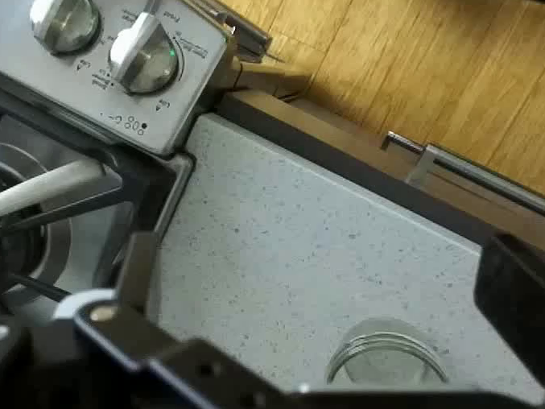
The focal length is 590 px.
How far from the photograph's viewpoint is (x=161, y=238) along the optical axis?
477 millimetres

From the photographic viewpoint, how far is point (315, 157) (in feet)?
1.552

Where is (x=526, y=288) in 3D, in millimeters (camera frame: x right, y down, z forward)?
(58, 19, 143)

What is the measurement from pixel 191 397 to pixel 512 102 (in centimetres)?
131.4

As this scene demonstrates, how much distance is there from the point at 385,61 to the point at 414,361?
0.939m

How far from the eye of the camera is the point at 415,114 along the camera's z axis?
1305 mm

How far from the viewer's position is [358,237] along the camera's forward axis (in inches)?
17.92

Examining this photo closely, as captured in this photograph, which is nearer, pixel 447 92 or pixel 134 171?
pixel 134 171

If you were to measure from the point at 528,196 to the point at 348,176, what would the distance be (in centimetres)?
14.8

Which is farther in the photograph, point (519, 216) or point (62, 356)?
point (519, 216)

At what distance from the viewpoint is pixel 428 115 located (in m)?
1.302

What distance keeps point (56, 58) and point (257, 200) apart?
7.43 inches

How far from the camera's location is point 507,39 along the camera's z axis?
1.252 meters

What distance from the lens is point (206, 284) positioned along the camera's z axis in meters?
0.482

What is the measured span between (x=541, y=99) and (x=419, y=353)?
3.184ft

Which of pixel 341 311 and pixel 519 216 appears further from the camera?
pixel 519 216

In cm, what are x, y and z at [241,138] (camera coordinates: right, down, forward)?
(-2.4, -5.0, 45.2)

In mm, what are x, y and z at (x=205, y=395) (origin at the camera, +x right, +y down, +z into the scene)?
(-10, 28, 85)

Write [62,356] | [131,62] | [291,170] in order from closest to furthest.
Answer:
[62,356] < [131,62] < [291,170]

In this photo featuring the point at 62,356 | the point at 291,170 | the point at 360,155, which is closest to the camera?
the point at 62,356

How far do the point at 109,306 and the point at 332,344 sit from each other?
381mm

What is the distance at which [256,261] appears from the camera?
471 mm

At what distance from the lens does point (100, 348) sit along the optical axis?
0.340 feet
